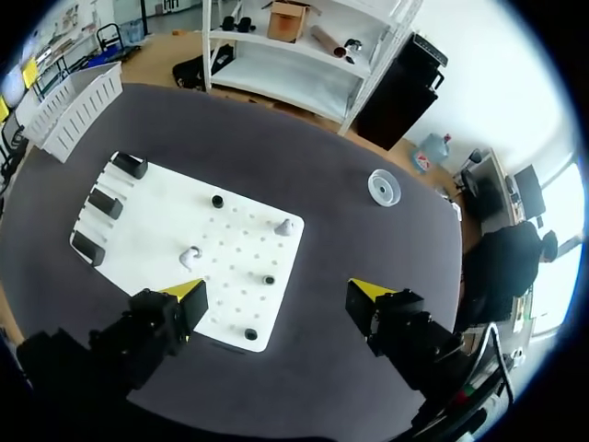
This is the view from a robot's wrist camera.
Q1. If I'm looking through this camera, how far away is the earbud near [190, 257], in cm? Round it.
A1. Approximately 16cm.

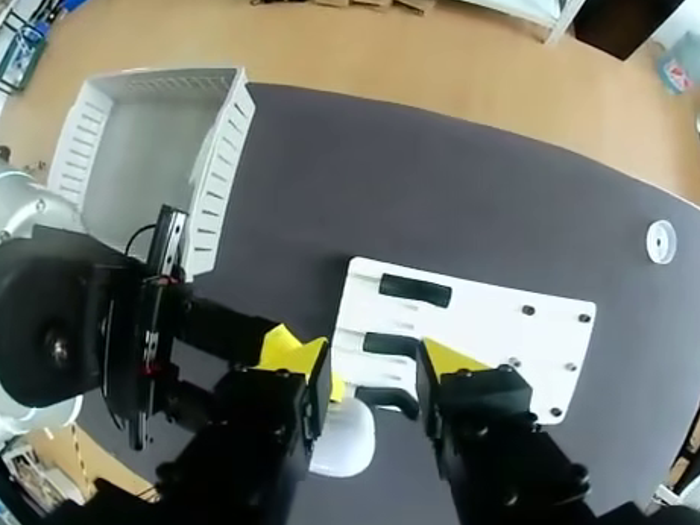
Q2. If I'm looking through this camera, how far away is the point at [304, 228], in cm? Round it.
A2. Approximately 35cm.

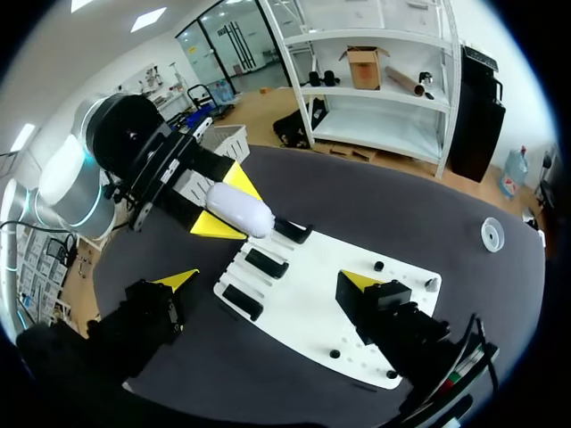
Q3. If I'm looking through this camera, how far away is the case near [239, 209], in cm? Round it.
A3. Approximately 12cm.

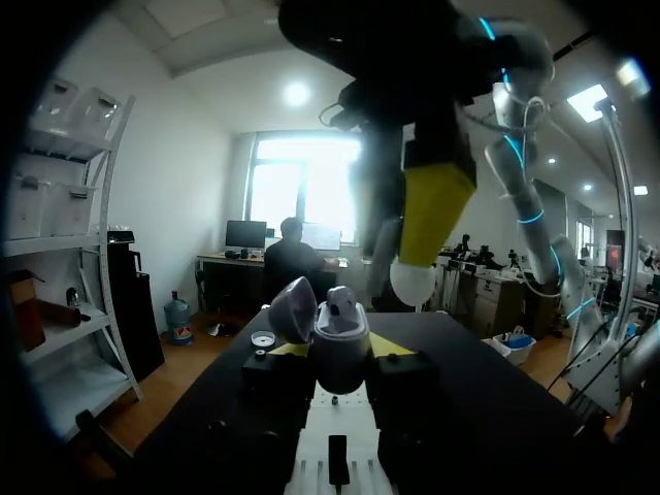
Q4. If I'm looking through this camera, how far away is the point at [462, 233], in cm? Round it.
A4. Approximately 266cm.

